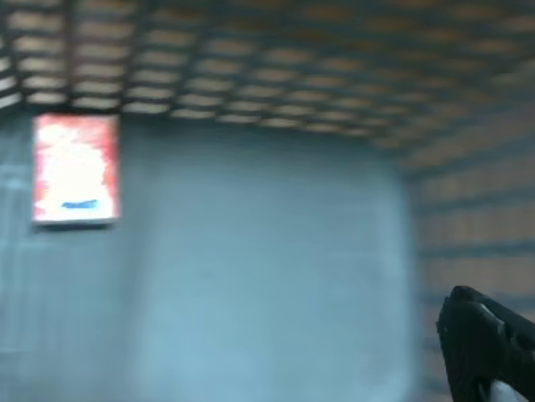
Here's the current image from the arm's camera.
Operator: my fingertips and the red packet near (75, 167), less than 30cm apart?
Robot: Yes
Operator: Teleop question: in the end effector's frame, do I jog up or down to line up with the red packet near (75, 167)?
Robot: Down
